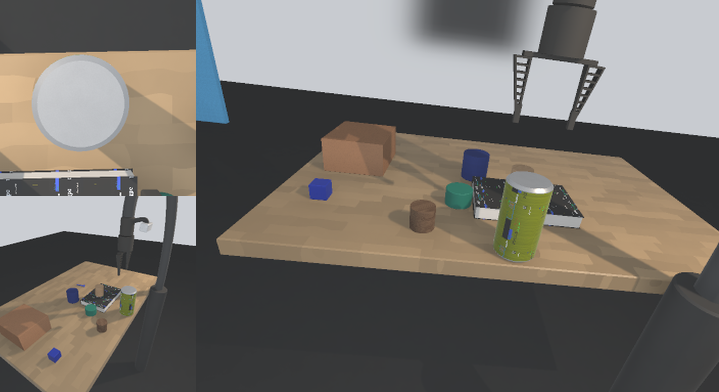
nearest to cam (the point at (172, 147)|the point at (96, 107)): the point at (96, 107)
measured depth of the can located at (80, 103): 227 mm
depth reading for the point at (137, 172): 364 mm
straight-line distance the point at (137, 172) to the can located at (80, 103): 165 mm
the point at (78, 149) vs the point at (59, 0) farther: the point at (59, 0)
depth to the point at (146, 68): 354 mm
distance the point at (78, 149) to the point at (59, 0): 879 mm
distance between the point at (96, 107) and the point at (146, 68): 139 mm
